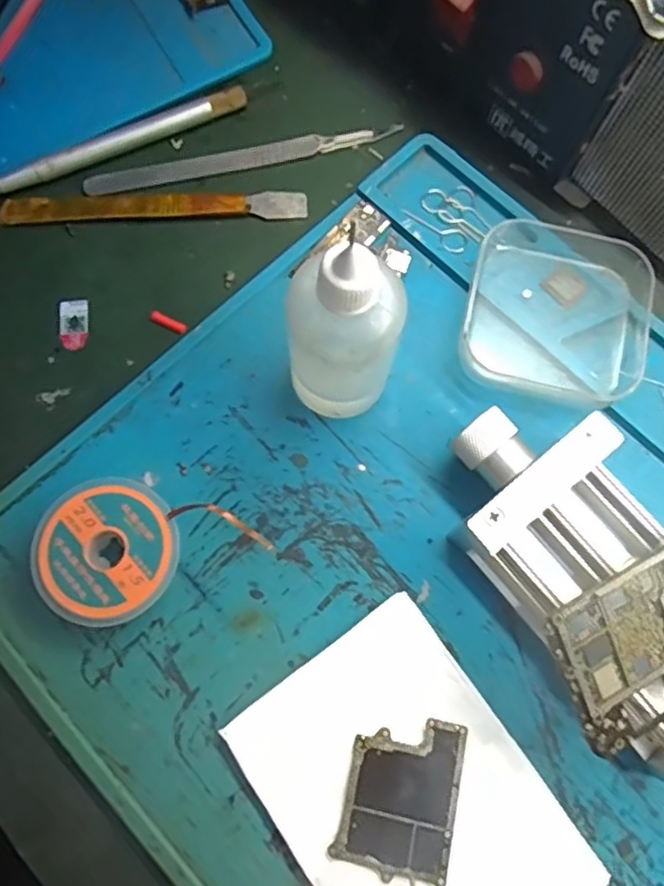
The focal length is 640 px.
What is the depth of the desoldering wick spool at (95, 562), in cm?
20.9
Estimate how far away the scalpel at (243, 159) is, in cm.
26.0
